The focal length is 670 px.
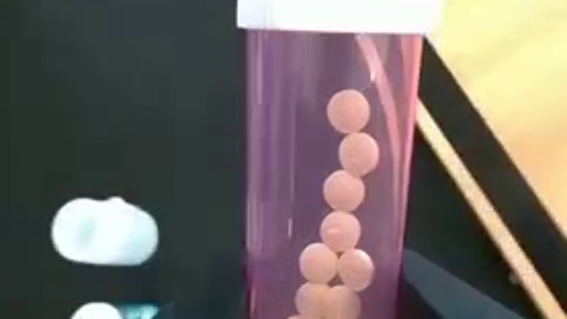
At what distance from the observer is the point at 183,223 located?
1.237 feet

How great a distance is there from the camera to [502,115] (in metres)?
0.30

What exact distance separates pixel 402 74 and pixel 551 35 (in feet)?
0.80

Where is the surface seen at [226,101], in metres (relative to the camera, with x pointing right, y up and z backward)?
(-0.033, 0.033, -0.383)

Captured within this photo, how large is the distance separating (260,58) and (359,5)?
0.60 inches

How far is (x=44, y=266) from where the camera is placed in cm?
39.4

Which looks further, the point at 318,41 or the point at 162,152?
the point at 162,152

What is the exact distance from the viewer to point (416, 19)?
86mm

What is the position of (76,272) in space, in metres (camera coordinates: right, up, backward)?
(-0.121, -0.066, -0.388)

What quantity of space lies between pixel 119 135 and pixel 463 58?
20.1 cm

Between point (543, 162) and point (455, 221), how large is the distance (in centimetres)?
6.1

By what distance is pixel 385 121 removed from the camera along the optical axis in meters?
0.09

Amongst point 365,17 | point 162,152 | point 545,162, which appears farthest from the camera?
point 162,152

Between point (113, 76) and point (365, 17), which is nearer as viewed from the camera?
point (365, 17)

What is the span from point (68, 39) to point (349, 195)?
364 mm

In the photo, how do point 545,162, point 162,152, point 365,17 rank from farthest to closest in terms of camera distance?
1. point 162,152
2. point 545,162
3. point 365,17

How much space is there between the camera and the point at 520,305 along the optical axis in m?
0.33

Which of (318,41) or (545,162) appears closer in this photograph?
(318,41)

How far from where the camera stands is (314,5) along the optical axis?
8.4 cm

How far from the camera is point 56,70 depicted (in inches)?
16.32

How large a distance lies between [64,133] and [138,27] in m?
0.08

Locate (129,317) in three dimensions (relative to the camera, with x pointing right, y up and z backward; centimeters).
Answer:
(-7.8, -8.0, -33.6)

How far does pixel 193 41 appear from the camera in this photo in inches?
15.54
